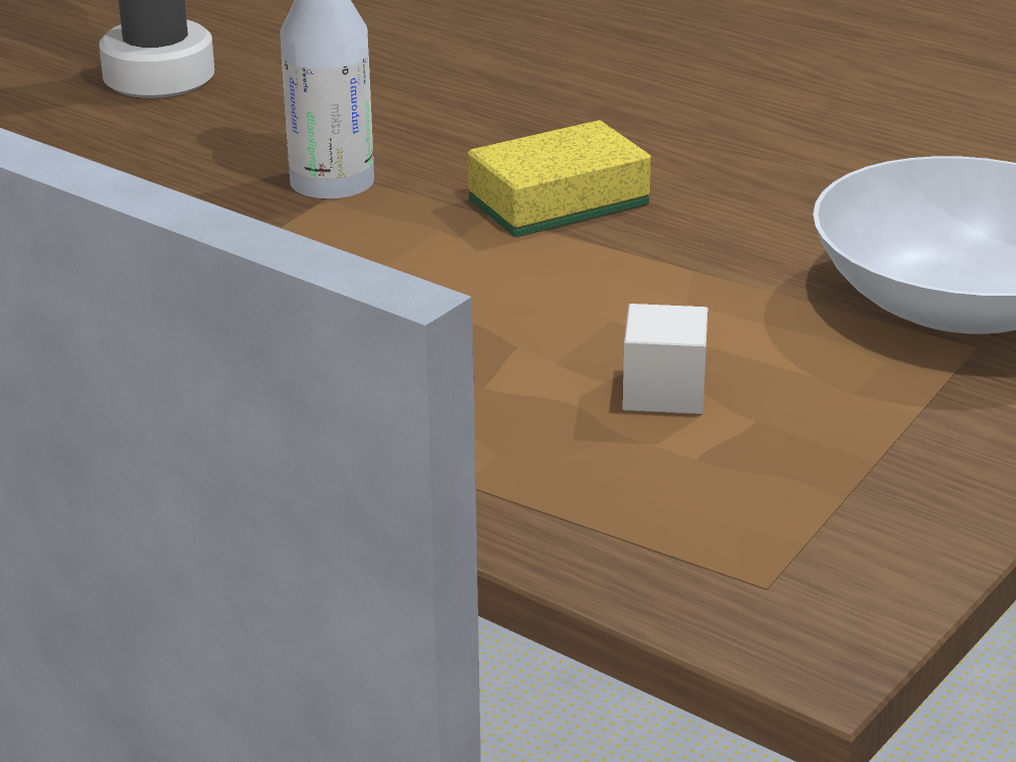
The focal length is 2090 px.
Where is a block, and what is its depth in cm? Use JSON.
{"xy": [665, 358], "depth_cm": 116.8}
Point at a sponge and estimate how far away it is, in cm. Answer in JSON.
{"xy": [559, 178], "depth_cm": 137.2}
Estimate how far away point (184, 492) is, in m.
0.654
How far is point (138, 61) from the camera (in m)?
1.567
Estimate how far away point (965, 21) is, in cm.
171.0
